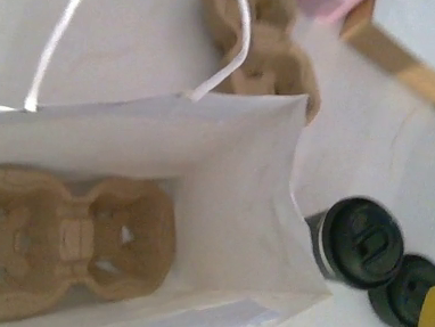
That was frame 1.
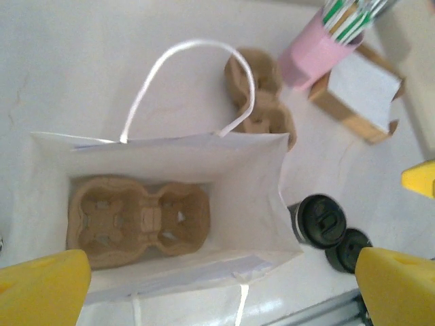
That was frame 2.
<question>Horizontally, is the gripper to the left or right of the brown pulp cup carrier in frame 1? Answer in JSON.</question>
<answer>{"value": "right"}</answer>
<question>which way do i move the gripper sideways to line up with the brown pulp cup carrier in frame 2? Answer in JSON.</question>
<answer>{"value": "left"}</answer>
